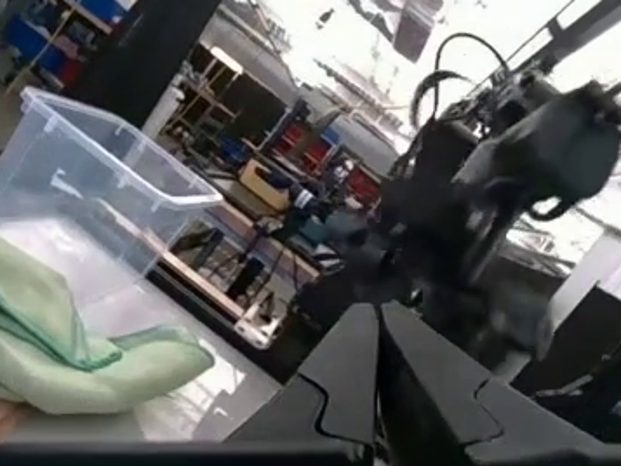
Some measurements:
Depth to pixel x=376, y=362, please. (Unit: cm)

8.1 cm

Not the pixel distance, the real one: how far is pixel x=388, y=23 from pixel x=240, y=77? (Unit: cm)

144.9 cm

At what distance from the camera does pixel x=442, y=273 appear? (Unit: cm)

39.2 cm

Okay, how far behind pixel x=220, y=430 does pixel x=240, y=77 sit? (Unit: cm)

477.3 cm

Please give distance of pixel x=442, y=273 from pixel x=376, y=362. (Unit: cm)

32.3 cm

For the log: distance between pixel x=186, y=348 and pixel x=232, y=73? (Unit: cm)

513.7 cm

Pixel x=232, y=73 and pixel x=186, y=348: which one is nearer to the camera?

Pixel x=186, y=348

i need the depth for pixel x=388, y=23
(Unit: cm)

502.7 cm

